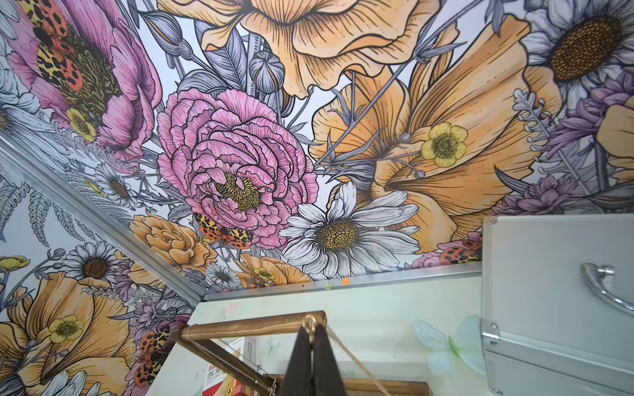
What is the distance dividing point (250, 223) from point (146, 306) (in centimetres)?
49.4

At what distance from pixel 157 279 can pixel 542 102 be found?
99.0 cm

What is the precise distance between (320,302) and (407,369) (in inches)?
8.93

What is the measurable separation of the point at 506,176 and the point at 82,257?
968 mm

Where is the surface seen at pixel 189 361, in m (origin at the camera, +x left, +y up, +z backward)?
(0.339, -0.400, -0.616)

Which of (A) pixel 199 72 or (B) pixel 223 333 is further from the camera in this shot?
(A) pixel 199 72

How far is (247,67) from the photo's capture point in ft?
1.024

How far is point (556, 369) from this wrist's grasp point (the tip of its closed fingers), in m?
0.256

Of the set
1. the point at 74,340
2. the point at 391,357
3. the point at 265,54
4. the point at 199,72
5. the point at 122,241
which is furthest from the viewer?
the point at 122,241

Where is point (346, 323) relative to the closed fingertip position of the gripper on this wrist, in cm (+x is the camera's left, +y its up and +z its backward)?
(-7.4, -18.0, -37.3)

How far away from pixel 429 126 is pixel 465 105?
1.74 inches

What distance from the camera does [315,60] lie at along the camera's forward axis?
11.31 inches

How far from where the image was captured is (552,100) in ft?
0.856

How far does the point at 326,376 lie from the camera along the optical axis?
6.5 centimetres

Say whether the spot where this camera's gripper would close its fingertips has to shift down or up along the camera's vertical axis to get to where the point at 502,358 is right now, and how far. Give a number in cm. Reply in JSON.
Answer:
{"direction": "down", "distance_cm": 9.4}

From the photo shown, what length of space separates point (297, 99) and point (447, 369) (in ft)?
1.450

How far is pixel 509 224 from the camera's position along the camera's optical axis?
280 mm

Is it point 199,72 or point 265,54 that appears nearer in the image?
point 265,54

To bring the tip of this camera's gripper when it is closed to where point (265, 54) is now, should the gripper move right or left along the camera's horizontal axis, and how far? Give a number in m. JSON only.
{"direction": "left", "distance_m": 0.062}

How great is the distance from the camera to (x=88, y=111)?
42.3cm

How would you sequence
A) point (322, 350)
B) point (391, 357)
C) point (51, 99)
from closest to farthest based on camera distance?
point (322, 350), point (391, 357), point (51, 99)

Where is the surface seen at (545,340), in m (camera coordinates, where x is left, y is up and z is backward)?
(-0.208, -0.110, -0.196)

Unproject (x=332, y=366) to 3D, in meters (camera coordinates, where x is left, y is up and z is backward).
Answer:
(-0.006, -0.046, -0.069)

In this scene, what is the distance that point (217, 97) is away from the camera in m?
0.349

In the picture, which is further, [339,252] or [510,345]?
[339,252]

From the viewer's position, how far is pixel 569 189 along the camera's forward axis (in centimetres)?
32.0

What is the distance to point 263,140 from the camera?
379 mm
